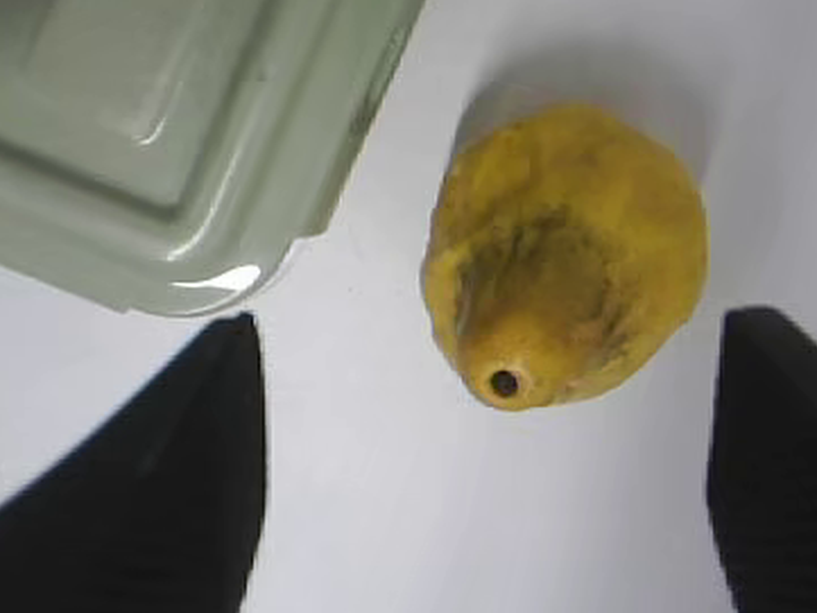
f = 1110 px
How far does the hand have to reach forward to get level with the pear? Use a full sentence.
In the gripper's forward direction, the gap from the tips to the pear measures 10.2 centimeters.

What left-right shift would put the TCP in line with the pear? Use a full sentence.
Relative to the jaws, the side-to-side position of the pear is 1.8 centimeters to the right.

